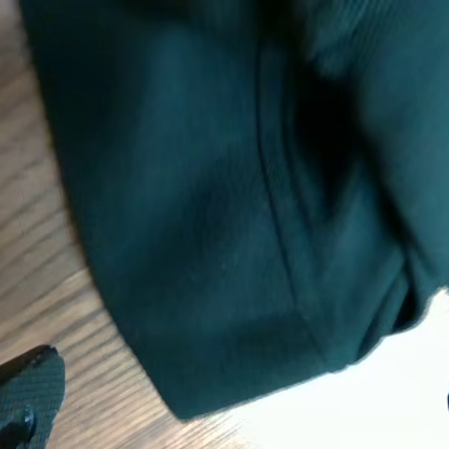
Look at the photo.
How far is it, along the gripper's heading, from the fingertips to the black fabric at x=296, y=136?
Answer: 51mm
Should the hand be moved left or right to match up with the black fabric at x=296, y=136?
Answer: right
